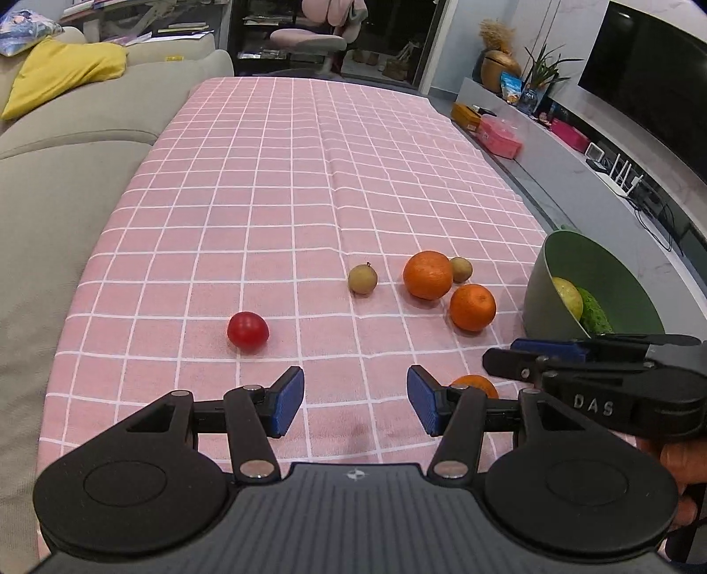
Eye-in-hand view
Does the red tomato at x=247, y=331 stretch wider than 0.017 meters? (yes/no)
yes

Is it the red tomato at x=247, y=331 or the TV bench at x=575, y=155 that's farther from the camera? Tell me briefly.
the TV bench

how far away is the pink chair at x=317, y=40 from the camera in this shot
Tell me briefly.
Around 1.51 meters.

